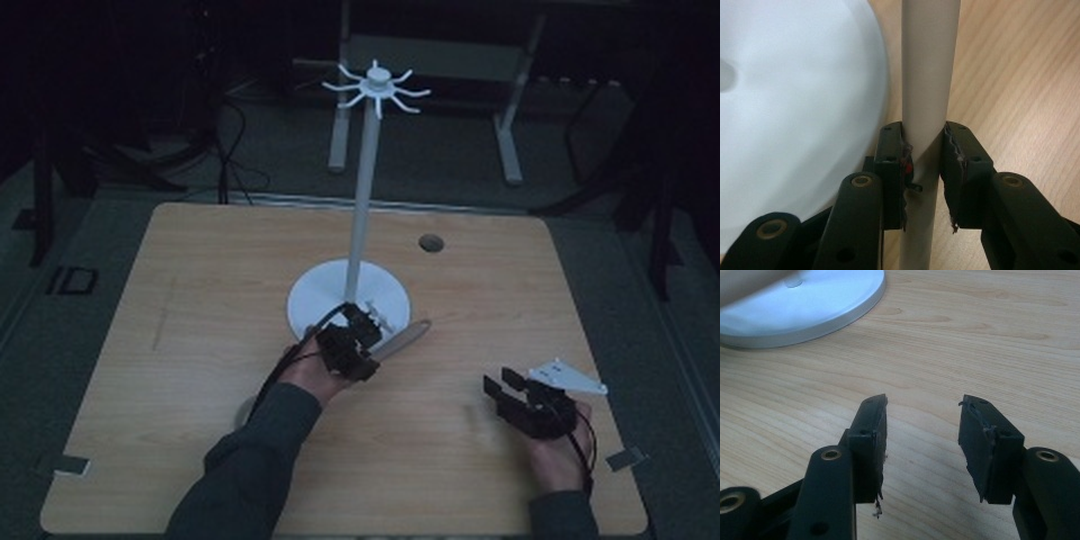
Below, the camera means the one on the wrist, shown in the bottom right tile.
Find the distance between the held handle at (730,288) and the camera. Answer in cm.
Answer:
16.2 cm
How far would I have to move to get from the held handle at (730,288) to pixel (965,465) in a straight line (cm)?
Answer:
18.9 cm
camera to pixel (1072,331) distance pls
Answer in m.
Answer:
0.205 m
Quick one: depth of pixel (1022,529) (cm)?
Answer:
6.7 cm
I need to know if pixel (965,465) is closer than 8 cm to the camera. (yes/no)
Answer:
No
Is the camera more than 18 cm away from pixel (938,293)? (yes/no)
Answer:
Yes
